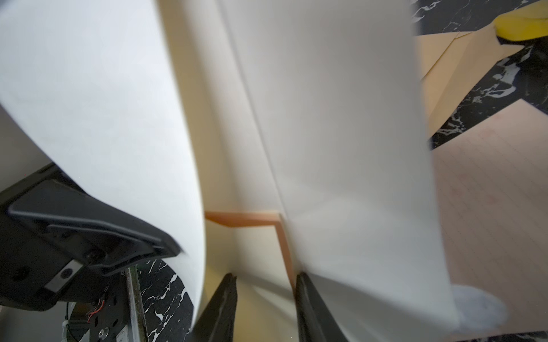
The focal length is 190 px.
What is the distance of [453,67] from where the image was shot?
0.813ft

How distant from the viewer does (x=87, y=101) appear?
0.211 feet

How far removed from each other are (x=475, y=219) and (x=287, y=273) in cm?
19.0

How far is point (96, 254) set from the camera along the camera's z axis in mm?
108

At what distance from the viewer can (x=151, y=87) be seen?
0.056m

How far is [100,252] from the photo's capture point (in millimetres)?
109

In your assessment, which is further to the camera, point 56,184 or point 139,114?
point 56,184

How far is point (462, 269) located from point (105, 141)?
0.250 meters

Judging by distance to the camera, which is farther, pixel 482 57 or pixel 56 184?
pixel 482 57

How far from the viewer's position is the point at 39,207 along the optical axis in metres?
0.080

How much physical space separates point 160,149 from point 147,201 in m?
0.025

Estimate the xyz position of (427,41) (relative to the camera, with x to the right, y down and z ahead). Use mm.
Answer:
(243, -185, 288)

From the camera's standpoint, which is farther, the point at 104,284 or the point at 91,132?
the point at 104,284

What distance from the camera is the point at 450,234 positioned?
6.64 inches

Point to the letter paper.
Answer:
[252,246]

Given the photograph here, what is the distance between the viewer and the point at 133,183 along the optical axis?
0.252 feet

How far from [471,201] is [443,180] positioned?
2.6 cm

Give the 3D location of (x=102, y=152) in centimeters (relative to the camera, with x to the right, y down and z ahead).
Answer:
(-6.3, -0.7, 7.3)
